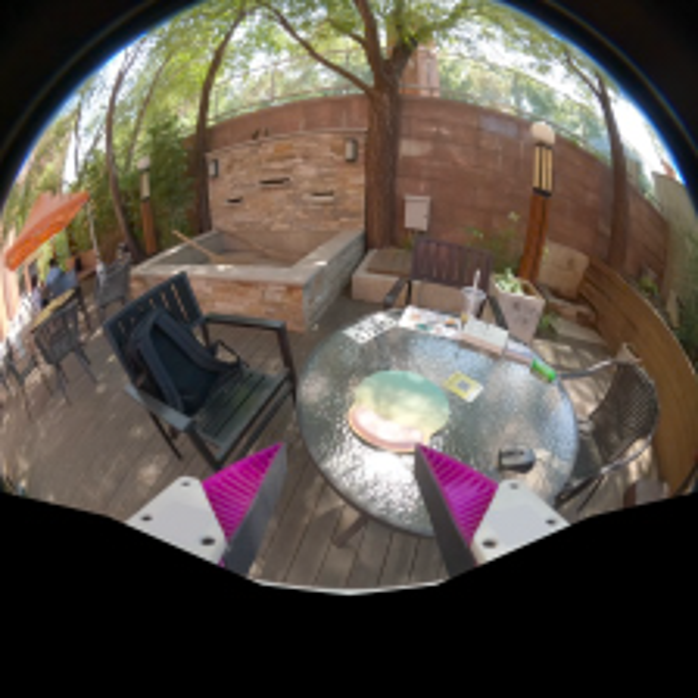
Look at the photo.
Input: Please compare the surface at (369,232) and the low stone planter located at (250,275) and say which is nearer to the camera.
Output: The low stone planter located at (250,275) is in front.
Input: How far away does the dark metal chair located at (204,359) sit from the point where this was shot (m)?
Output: Depth: 1.031 m.
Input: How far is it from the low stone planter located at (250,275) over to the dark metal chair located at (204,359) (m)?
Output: Looks like 1.216 m.
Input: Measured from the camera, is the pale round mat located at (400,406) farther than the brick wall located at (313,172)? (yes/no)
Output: No
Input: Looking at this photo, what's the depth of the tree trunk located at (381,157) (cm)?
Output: It's about 264.6 cm away.
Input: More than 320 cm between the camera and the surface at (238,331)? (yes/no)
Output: No
